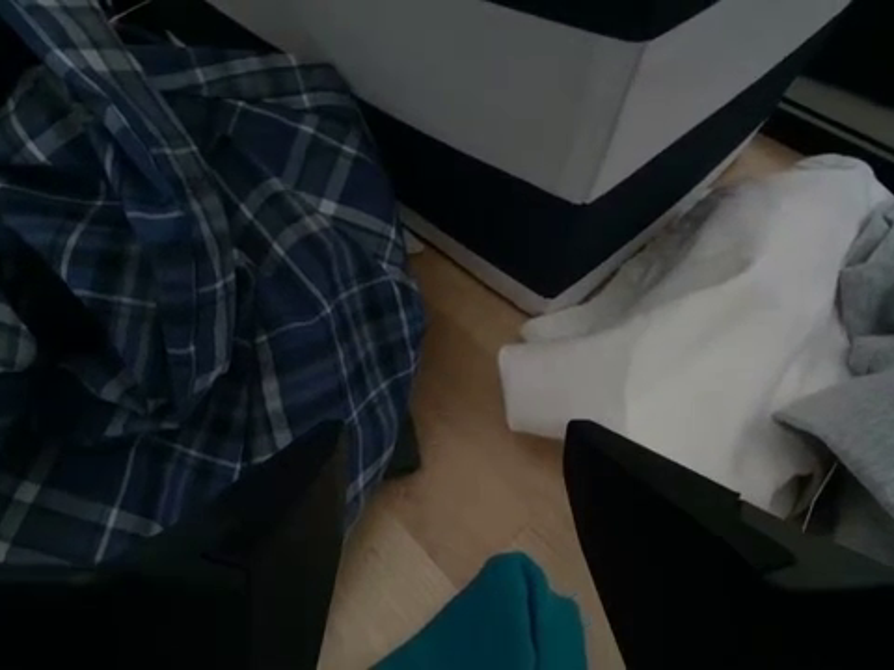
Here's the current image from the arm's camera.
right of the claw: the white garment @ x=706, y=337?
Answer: yes
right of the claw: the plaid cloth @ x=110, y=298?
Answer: no
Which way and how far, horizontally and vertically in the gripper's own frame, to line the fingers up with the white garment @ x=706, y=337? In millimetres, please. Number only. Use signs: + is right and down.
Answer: (100, 20)
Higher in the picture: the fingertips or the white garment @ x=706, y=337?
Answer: the white garment @ x=706, y=337
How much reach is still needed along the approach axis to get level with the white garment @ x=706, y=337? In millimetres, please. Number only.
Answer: 107
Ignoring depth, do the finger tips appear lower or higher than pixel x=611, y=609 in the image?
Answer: higher
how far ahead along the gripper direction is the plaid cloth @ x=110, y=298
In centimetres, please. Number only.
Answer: 5.0
